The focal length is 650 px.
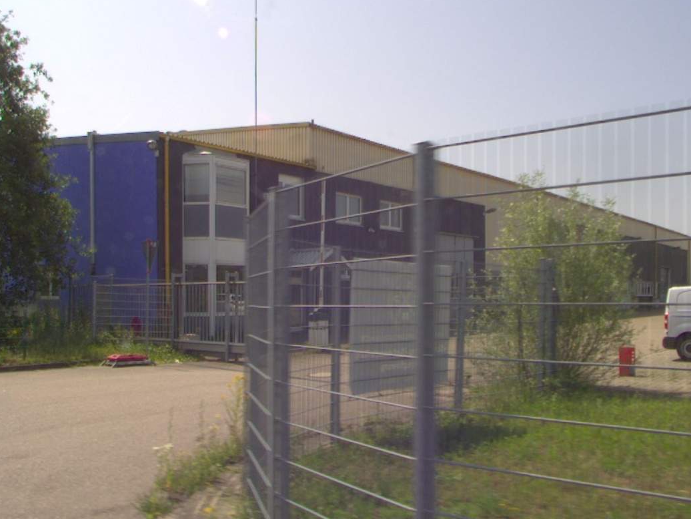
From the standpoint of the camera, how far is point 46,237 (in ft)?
62.6

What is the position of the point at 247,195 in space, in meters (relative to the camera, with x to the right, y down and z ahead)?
(-3.42, -2.13, 22.87)

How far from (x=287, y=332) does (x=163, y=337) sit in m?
16.3

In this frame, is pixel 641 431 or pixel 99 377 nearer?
pixel 641 431

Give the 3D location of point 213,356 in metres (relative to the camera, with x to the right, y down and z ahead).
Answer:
(-3.74, 2.62, 18.23)

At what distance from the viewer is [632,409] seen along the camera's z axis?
938cm

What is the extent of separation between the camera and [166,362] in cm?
1677

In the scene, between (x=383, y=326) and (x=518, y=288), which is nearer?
(x=383, y=326)

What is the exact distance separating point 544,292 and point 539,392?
155 cm

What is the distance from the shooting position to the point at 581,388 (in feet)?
36.2

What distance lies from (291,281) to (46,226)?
18974 millimetres

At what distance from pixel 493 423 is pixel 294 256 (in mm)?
5864

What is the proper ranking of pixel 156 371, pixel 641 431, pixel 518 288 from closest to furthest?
pixel 641 431
pixel 518 288
pixel 156 371

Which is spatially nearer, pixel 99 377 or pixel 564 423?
pixel 564 423

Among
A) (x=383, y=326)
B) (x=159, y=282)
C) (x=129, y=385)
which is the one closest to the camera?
(x=383, y=326)

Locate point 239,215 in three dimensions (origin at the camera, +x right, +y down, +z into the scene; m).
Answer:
(-3.69, -1.43, 22.59)

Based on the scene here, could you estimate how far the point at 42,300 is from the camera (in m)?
21.3

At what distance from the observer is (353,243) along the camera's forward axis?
28824 mm

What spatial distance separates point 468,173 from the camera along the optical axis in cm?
3748

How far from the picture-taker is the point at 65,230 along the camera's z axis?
66.7ft

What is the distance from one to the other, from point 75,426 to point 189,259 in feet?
46.0

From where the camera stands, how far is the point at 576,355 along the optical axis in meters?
11.4

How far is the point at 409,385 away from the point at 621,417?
10.4 feet
